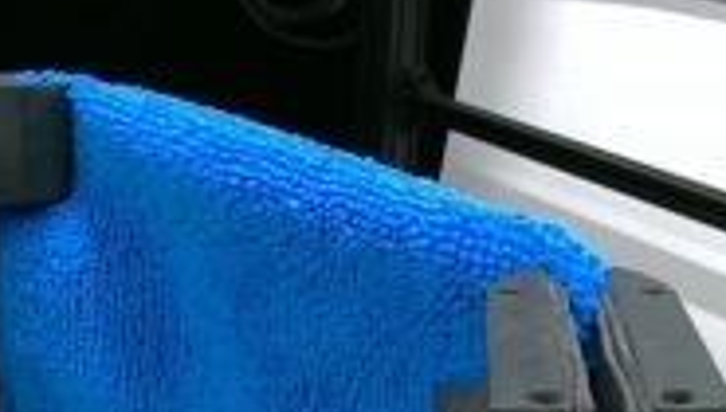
[request] What distance separates the surface at (417, 225) from the camera? Use centimeters. Tell me briefly.
[reply] 12.8 cm from the camera.
[request] What distance separates the surface at (535, 84) from the camera? Use centimeters. Tell me briefly.
[reply] 155.7 cm from the camera.
[request] What distance separates the surface at (539, 292) from the camera? Use centimeters. Tell me briefly.
[reply] 9.9 cm from the camera.
[request] What distance separates the surface at (504, 1) from the camera? Use centimeters. Tell me briefly.
[reply] 158.1 cm from the camera.
[request] What distance separates the surface at (1, 111) from the camera? Use centimeters. Tell me briefly.
[reply] 17.2 cm from the camera.
[request] What distance separates the surface at (661, 100) from the camera? Use centimeters. Tell me briefly.
[reply] 136.0 cm from the camera.
[request] Report the depth value at the surface at (194, 170). Use centimeters. Tell me briefly.
[reply] Estimated at 17.2 cm.
[request] Quick check: how far is the surface at (539, 292) from the surface at (504, 1)? Use centimeters. Answer in a sentence.
[reply] It comes to 154.9 cm.
